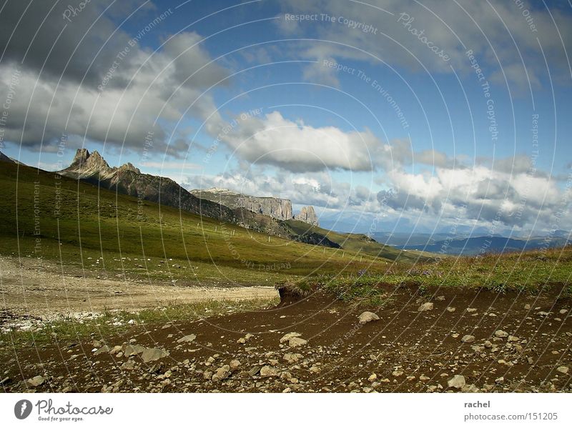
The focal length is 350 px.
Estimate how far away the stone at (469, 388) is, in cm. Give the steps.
Endpoints: (461, 390), (478, 390)
Real size ≈ 34.9 cm
Size in pixels = 478 - 461 = 17 px
Distance = focal length · real size / size in pixels = 350 · 34.9 / 17 = 718.5 cm
